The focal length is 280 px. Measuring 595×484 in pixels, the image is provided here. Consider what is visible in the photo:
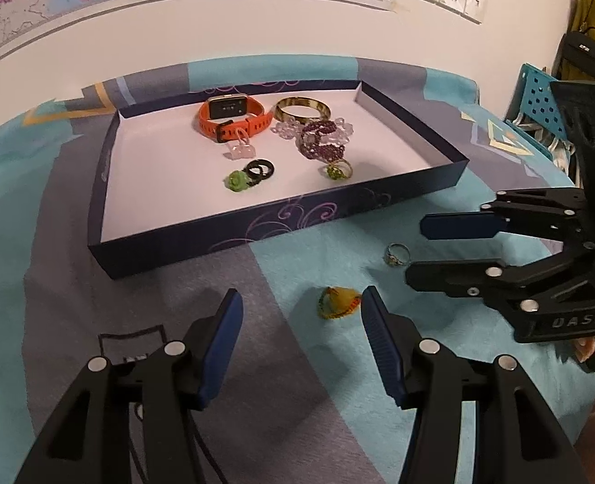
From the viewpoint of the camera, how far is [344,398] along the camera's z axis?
0.386 feet

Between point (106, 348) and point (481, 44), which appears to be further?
point (481, 44)

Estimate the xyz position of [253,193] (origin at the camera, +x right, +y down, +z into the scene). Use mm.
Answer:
(-32, -35, 198)

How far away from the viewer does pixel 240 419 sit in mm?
107

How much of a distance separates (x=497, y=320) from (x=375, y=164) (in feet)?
0.551

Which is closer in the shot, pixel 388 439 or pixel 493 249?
pixel 388 439

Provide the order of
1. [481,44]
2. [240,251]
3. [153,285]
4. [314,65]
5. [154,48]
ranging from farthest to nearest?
1. [481,44]
2. [314,65]
3. [154,48]
4. [240,251]
5. [153,285]

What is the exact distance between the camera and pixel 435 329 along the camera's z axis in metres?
0.144

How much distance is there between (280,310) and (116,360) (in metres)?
0.094

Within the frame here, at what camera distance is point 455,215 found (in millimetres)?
162

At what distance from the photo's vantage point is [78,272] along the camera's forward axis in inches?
5.40

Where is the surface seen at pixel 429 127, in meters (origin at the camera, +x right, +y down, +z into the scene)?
(0.136, -0.116, 0.246)

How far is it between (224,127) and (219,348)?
0.196 metres

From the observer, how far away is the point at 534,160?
0.322 m

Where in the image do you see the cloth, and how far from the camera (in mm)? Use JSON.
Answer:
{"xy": [322, 383], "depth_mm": 122}

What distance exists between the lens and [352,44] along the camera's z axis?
1.146ft

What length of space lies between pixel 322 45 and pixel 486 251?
35.4 centimetres

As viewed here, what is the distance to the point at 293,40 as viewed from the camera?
31.7 centimetres
